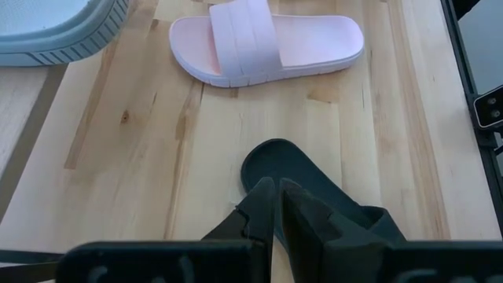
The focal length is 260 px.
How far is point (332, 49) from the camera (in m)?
0.324
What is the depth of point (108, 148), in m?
0.281
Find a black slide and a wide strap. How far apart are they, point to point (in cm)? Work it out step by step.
Black slide: at (277, 160), depth ~ 27.1 cm
Wide strap: at (247, 49), depth ~ 28.8 cm
Offset in the image plane ~ 12.8 cm
Depth offset = 28.8 - 27.1 = 1.7 cm
Straight-line distance = sqrt(offset in the image plane**2 + depth offset**2) = sqrt(12.8**2 + 1.7**2) = 12.9 cm
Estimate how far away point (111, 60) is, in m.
0.322
